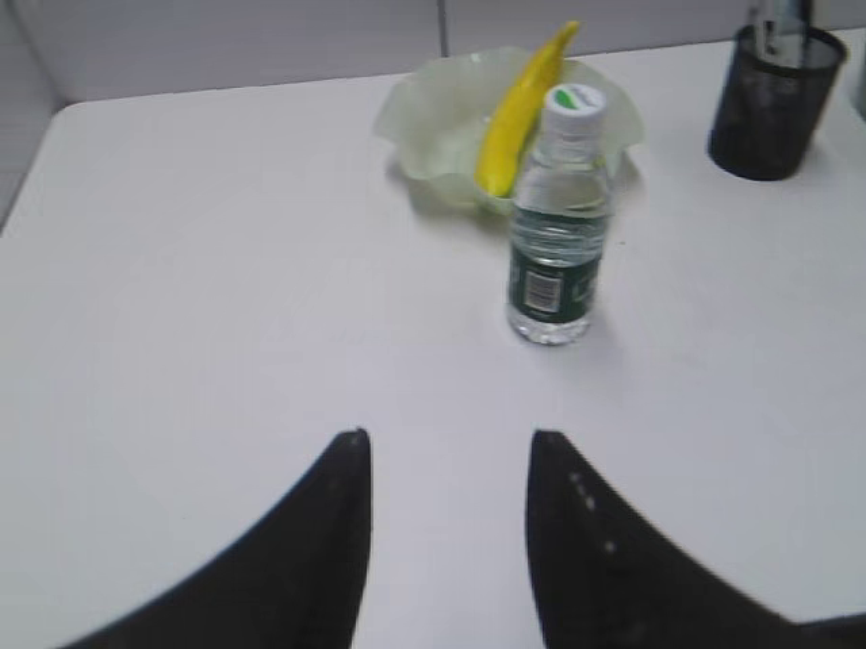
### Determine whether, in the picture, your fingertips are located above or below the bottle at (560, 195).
The fingertips appear below the bottle at (560, 195) in the picture.

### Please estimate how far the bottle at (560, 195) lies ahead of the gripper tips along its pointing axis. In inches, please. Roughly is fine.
I'd say 11 inches.

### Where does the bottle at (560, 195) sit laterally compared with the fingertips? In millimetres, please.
Looks like 66 millimetres to the right.

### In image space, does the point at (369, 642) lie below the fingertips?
Yes.

